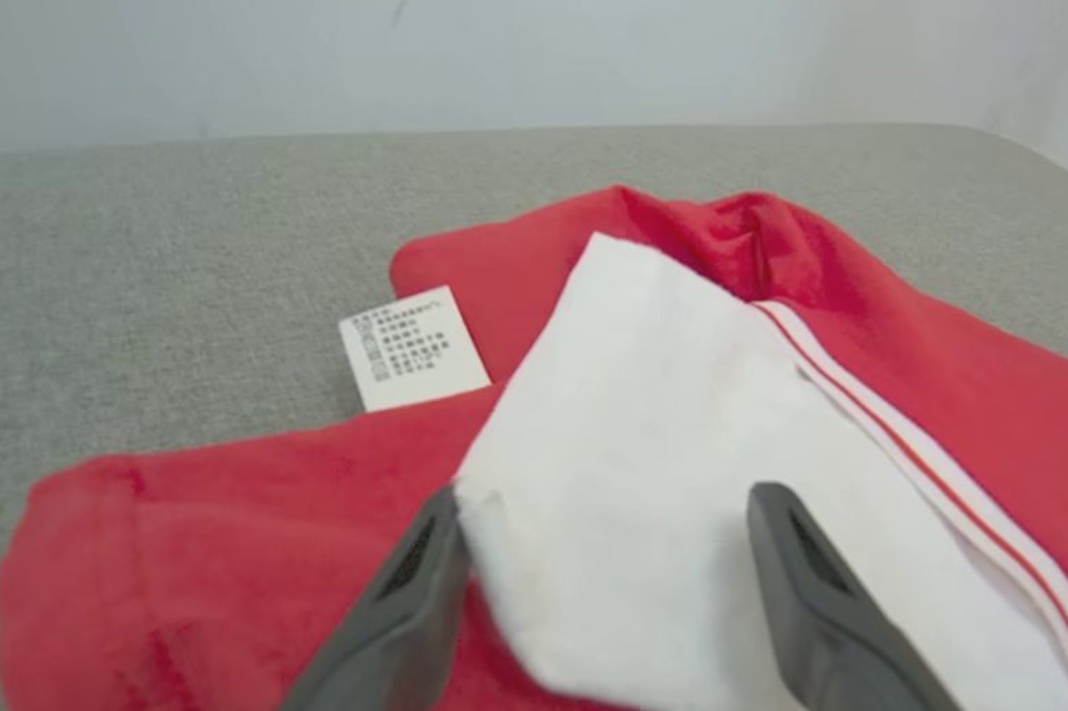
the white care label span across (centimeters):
2.6
